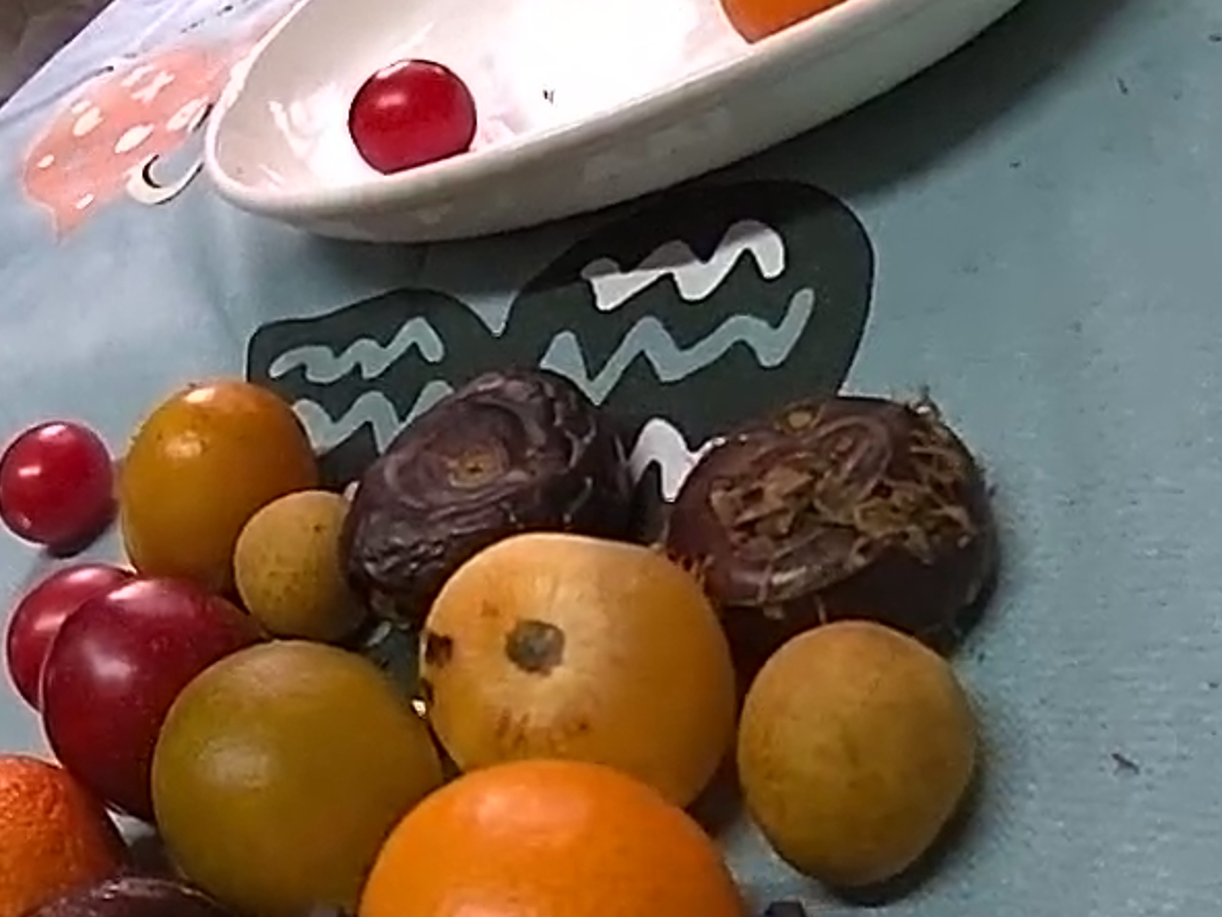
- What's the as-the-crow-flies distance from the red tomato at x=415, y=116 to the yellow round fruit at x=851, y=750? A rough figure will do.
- 21 cm
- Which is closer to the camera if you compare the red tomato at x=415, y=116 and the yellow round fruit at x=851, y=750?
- the yellow round fruit
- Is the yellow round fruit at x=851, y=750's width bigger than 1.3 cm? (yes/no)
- yes
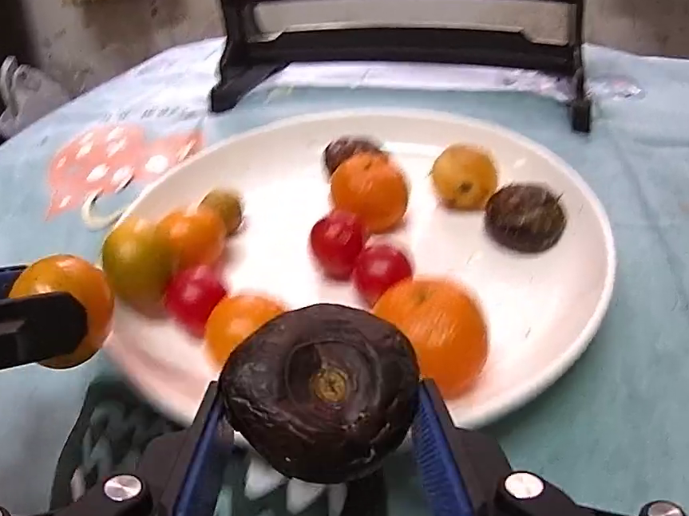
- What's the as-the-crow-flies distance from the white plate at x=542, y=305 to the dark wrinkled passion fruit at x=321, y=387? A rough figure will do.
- 14 cm
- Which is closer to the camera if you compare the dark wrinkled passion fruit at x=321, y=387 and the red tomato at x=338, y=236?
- the dark wrinkled passion fruit
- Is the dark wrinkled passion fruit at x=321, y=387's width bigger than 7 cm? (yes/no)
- no
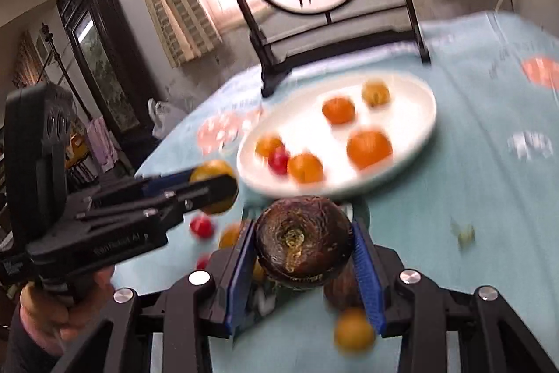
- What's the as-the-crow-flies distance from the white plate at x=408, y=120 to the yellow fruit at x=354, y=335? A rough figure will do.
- 25 cm
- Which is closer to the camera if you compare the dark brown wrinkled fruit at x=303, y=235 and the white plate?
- the dark brown wrinkled fruit
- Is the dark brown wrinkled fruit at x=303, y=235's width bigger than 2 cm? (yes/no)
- yes
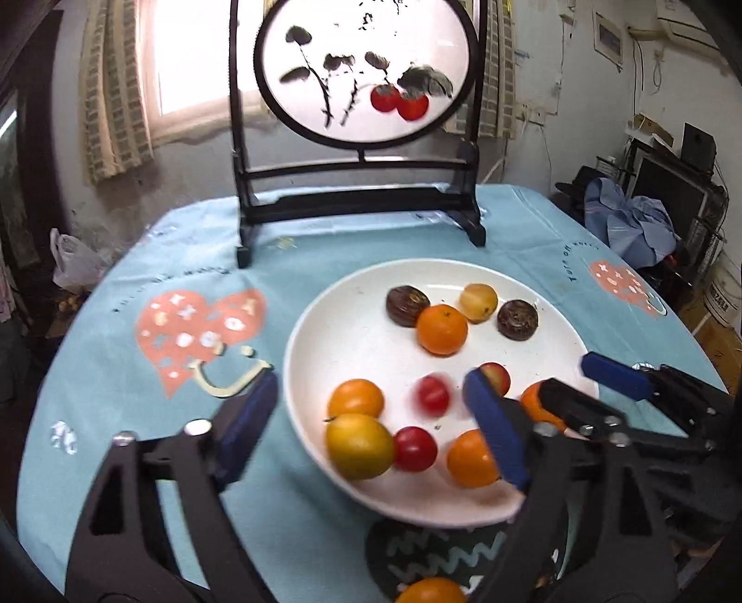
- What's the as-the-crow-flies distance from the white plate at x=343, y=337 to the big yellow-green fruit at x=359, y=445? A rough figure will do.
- 12 cm
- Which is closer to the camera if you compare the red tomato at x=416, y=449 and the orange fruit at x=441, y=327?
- the red tomato
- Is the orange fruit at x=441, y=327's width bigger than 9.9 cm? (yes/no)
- no
